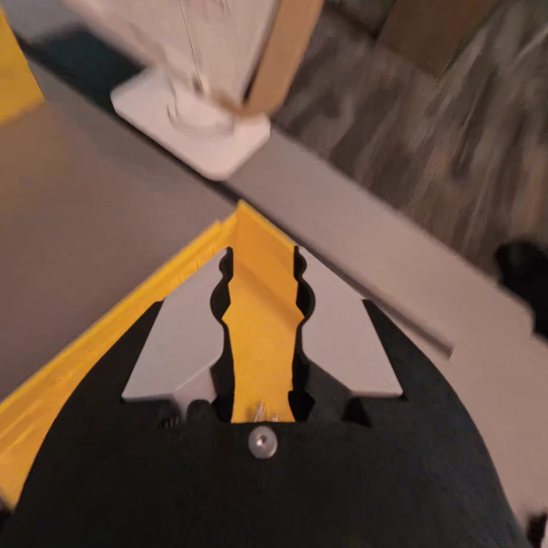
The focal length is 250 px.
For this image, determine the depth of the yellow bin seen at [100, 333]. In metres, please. Roughly 0.191 metres.
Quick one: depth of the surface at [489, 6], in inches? 62.3 inches.
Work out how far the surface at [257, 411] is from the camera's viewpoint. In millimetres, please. 274 millimetres or so.
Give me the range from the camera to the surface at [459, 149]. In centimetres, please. Close to 182.2 centimetres.
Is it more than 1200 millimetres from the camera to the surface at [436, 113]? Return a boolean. true
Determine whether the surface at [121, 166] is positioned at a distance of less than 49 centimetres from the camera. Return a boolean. true
